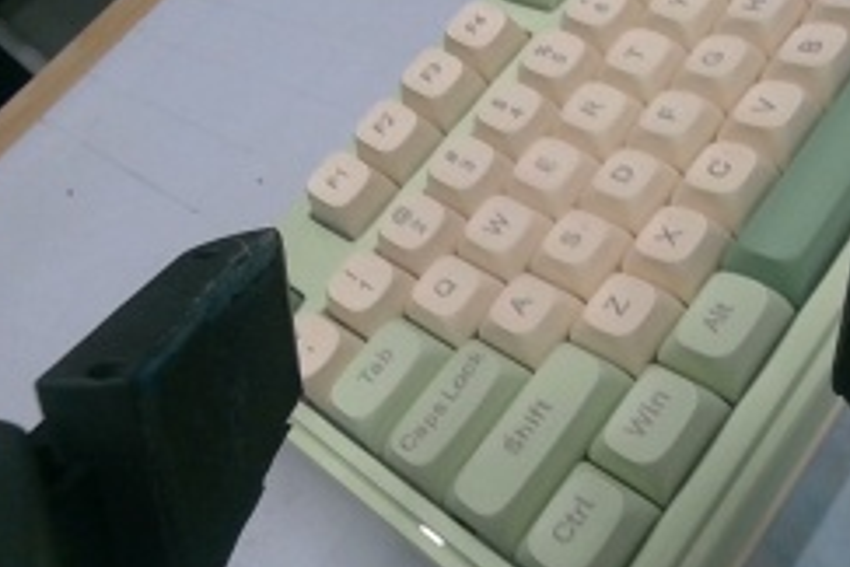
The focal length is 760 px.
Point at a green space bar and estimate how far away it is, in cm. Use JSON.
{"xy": [799, 229], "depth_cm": 14.8}
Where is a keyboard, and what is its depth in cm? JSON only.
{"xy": [732, 82], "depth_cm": 17.3}
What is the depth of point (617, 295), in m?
0.153
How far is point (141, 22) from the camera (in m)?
0.373
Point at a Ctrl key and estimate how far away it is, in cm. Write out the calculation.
Location: (585, 533)
Edge pixels: (546, 511), (624, 564)
Span in pixels = sqrt((624 - 546)**2 + (564 - 511)**2) = 94 px
True span ~ 1.6 cm
Depth = focal length * true span / span in pixels = 760 * 1.6 / 94 = 12.9 cm
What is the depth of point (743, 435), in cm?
13.8
